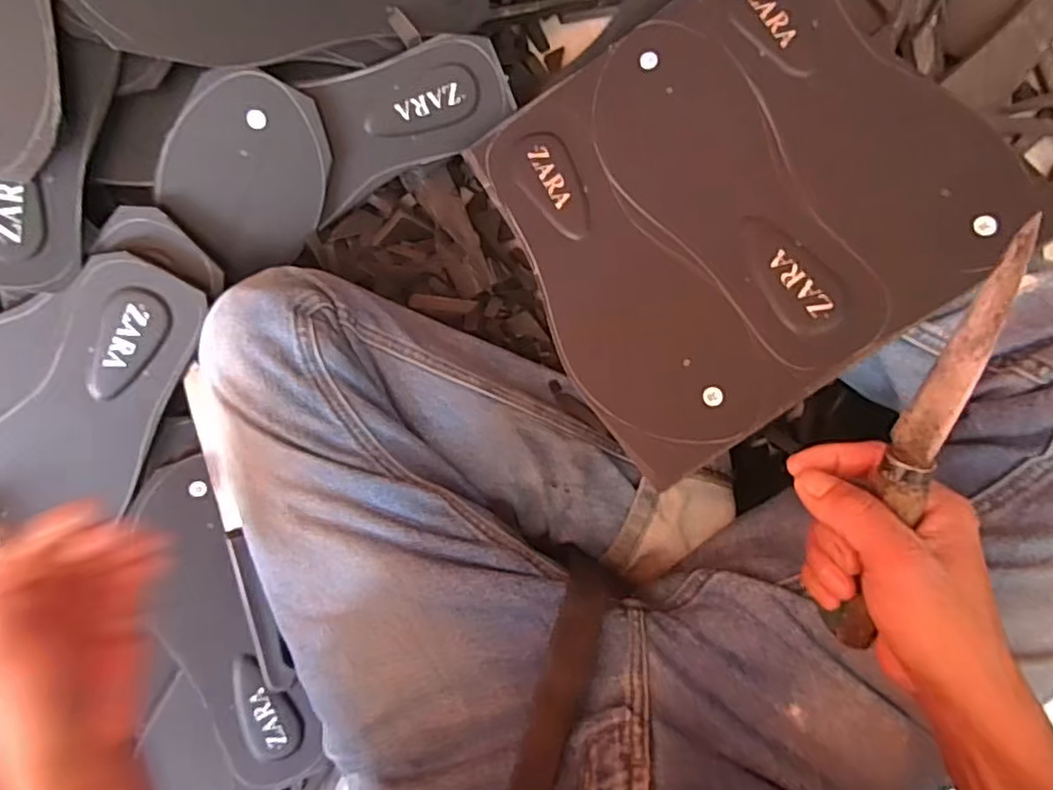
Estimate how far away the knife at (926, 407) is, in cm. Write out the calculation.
Edge pixels: (1025, 225), (847, 646)
Real size across the line of sight ≈ 20.2 cm
Size in the image = √((1025 − 847)² + (646 − 225)²) = 457 px
Focal length ≈ 640 px
Depth = focal length × real size ÷ size in the image = 640 × 20.2 ÷ 457 = 28.3 cm
